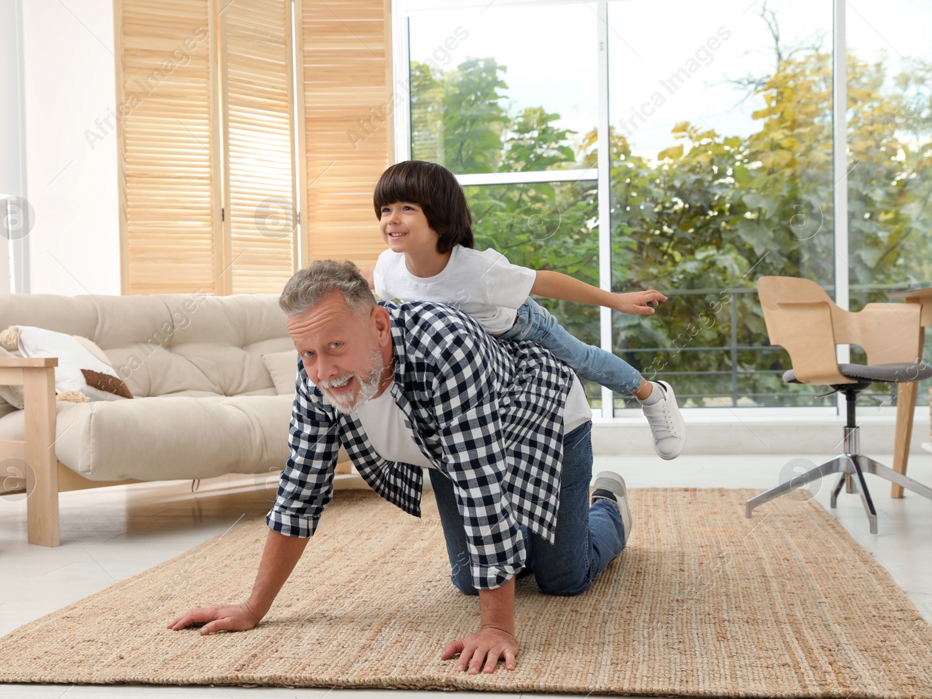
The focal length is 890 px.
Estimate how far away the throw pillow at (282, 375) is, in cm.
364.3
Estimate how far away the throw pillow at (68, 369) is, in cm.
301.0
